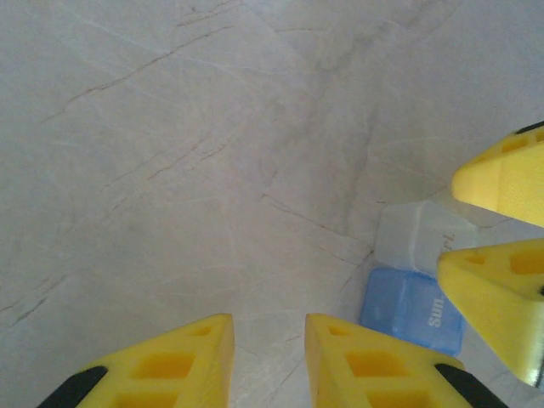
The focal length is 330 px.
Point (x=117, y=261) is how far from the camera, in cm? No need to be exact. 10
How far from the camera would you say point (x=313, y=224) is, in cm? No need to be exact. 14
Can you tell how far point (x=388, y=193) is from the camera, in cm? No need to be exact. 16
